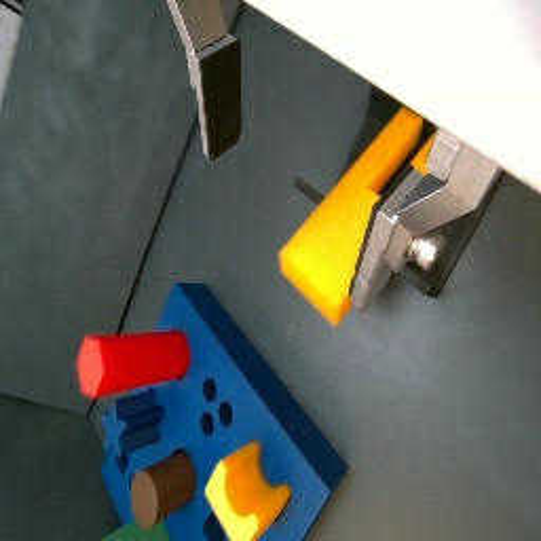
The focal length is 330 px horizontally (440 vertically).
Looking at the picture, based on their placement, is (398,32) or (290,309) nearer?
(398,32)

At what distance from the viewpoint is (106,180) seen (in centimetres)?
43.7

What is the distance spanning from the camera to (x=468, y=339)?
0.872ft

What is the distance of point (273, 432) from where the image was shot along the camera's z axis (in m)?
0.301

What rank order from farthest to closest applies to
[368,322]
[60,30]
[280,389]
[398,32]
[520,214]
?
[60,30], [280,389], [368,322], [520,214], [398,32]

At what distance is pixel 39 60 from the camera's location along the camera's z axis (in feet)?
1.270

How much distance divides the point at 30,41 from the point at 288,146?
0.313m

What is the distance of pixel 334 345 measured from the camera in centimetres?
32.5

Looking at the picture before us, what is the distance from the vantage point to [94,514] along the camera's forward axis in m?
0.447

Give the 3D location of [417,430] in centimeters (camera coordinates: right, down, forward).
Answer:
(13.2, 10.1, 28.2)

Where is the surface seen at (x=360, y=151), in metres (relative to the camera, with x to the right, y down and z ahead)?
(0.092, -0.087, 0.315)

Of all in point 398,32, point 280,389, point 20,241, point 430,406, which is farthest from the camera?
point 20,241

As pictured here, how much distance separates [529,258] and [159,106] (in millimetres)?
406

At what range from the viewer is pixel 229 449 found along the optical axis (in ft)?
1.072

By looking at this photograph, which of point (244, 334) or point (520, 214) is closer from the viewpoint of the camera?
point (520, 214)

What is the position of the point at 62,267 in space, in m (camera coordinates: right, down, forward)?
(-0.283, -0.006, 0.461)

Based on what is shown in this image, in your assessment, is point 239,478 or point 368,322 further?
point 368,322

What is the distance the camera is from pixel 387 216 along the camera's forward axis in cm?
10.9

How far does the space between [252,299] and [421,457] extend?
202mm

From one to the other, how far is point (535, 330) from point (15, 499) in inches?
22.93

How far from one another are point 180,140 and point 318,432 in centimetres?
31.9

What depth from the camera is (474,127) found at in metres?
0.063

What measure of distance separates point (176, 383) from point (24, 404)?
31.1 cm
